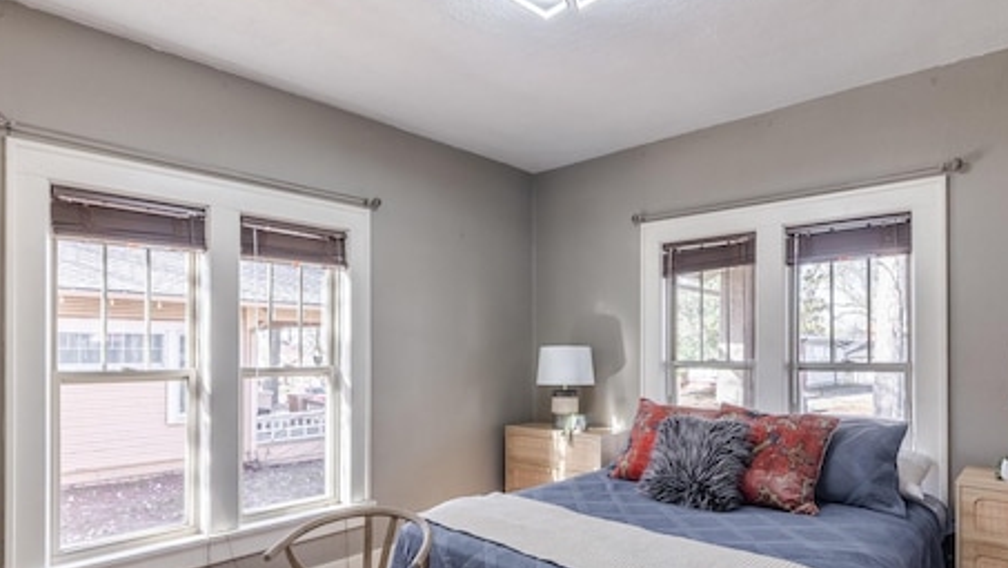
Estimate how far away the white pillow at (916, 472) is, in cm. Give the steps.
Endpoints: (916, 451), (916, 501)
True span ≈ 22.0 cm
Apparent span = 501 - 451 = 50 px
Focal length ≈ 630 px
Depth = focal length * true span / apparent span = 630 * 22.0 / 50 = 277.2 cm
